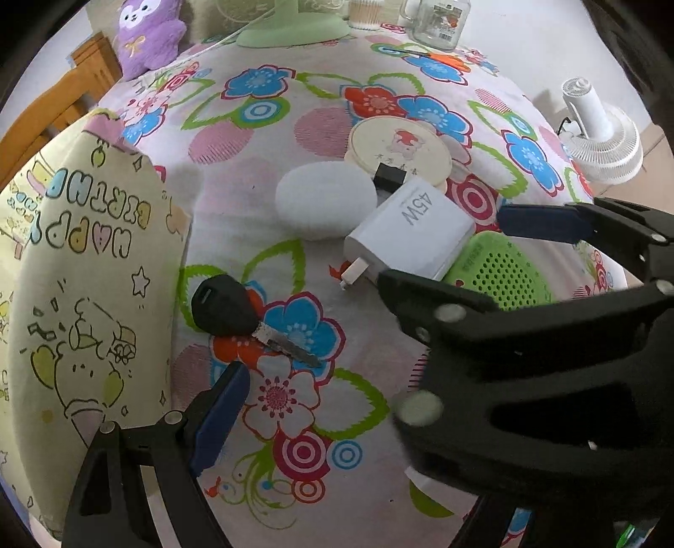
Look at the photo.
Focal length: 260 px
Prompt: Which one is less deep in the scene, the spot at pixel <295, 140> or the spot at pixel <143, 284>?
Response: the spot at pixel <143, 284>

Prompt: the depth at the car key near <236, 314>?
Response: 121 millimeters

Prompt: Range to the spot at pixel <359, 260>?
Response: 119 millimeters

